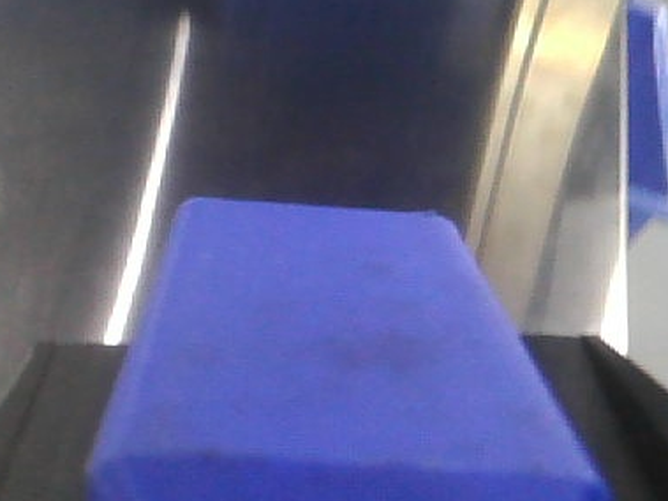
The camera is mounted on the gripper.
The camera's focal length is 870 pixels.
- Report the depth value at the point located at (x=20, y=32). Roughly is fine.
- 422 mm.
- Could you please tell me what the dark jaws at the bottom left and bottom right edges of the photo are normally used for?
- They are normally used by a gripper to grasp and hold objects.
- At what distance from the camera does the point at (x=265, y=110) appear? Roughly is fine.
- 397 mm from the camera.
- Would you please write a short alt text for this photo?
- A close-up of a plain blue block-like object in front of a dark surface with a bright streak and a gold-toned metallic strip.
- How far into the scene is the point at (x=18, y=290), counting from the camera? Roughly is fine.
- Estimated at 333 mm.
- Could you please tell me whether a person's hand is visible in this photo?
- No, there is no person's hand visible in this photo.
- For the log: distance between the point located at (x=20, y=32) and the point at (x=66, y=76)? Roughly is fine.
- They're about 42 mm apart.
